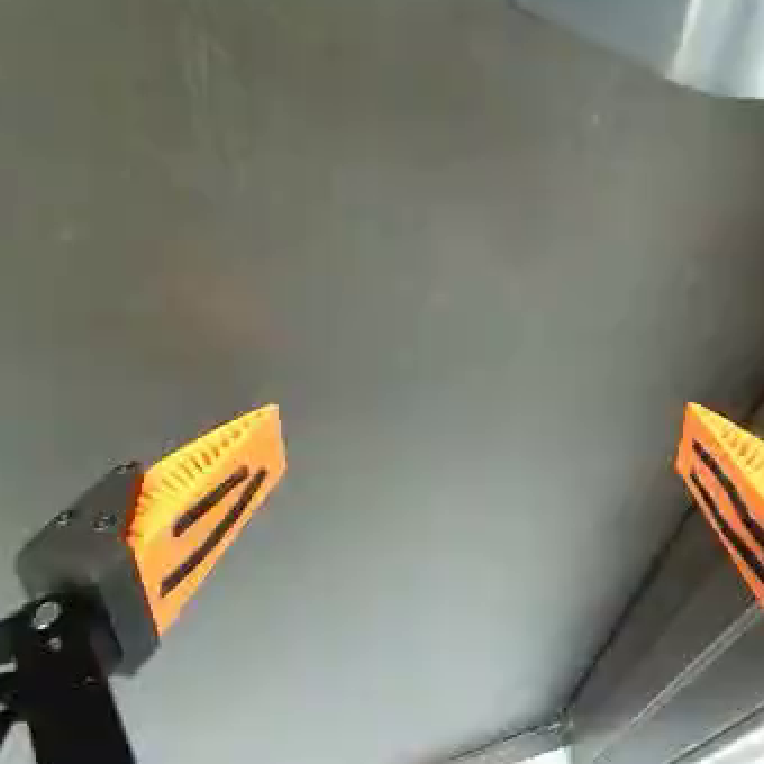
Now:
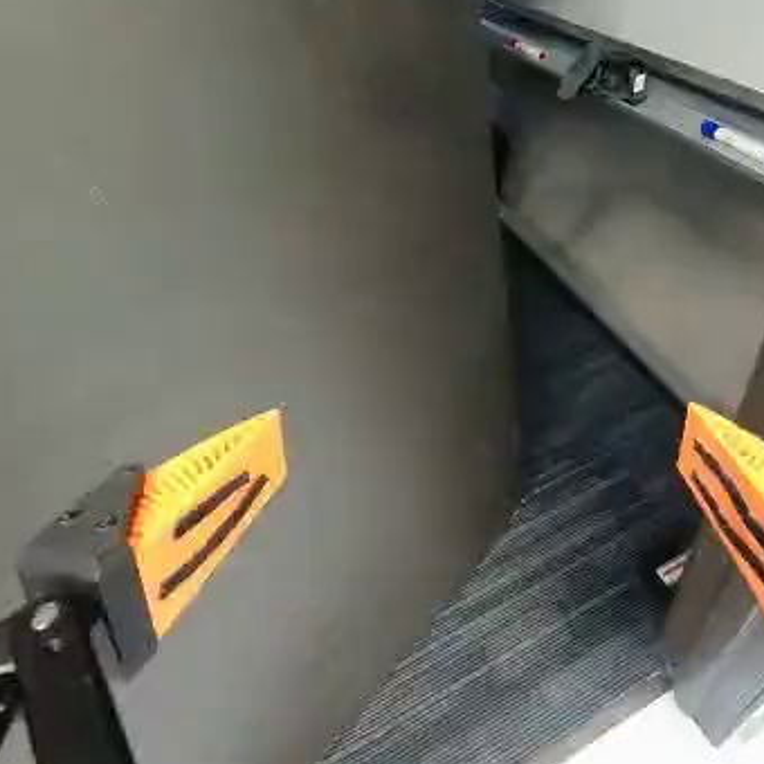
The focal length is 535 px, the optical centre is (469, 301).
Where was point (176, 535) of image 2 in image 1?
on the gripper
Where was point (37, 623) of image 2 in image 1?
on the gripper
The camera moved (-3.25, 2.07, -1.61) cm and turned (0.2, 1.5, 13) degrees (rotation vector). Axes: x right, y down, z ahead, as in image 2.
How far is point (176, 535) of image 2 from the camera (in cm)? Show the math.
In image 1: it moves with the camera, so can't triangulate
Estimated depth ≈ 13.1 cm
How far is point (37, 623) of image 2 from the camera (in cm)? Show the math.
In image 1: it moves with the camera, so can't triangulate
Estimated depth ≈ 9.9 cm
